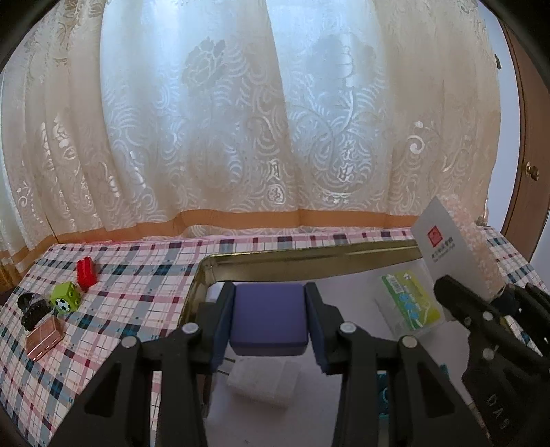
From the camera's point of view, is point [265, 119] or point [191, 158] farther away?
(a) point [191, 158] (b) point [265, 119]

a

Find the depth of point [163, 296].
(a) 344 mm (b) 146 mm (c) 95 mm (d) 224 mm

d

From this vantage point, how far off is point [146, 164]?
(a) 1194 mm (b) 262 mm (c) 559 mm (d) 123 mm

b

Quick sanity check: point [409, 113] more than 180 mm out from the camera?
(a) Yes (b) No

a

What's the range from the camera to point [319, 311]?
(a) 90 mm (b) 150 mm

a

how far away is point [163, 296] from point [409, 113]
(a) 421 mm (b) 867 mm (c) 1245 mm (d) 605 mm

a

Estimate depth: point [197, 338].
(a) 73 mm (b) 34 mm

a

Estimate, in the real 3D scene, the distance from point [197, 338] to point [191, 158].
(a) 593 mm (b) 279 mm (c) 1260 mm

b

